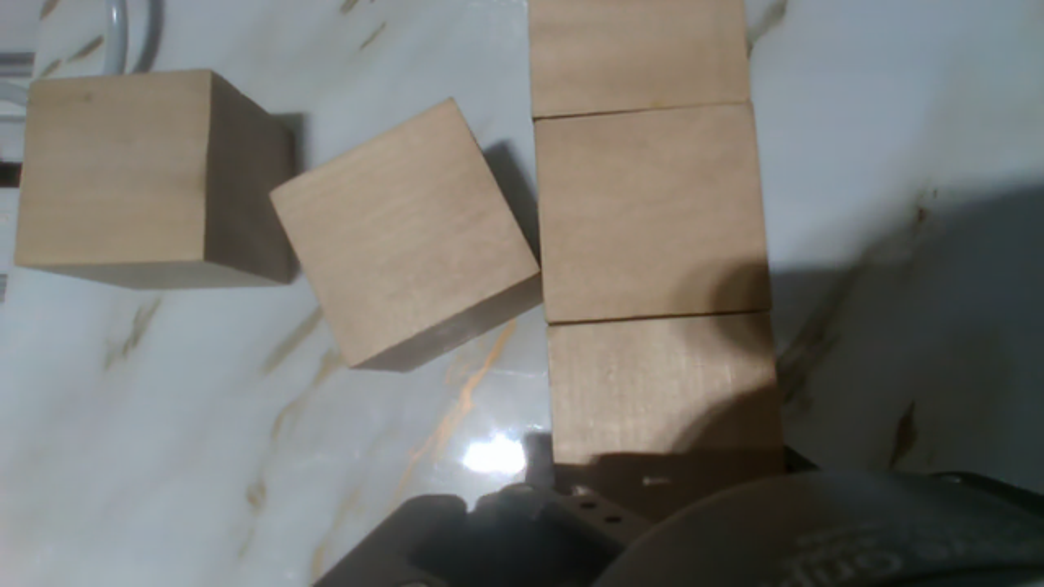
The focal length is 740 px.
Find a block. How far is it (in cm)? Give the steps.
Position in the image: (418, 261)
Endpoints: (316, 292), (502, 197)
Apparent size = √((502 - 316)² + (292 - 197)²) = 209 px
Real size ≈ 5.9 cm
Depth = focal length × real size / apparent size = 740 × 5.9 / 209 = 20.9 cm
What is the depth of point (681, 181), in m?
0.201
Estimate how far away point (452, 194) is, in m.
0.207
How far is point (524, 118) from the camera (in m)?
0.269
